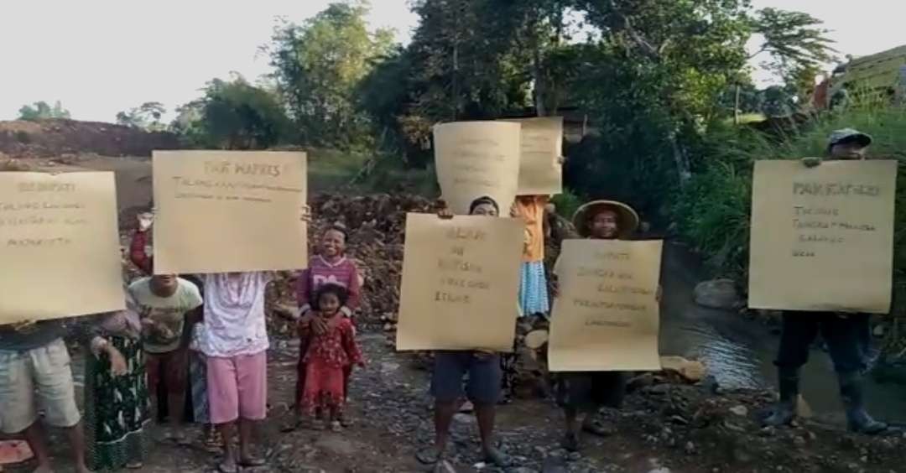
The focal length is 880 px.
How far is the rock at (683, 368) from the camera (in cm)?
625.8
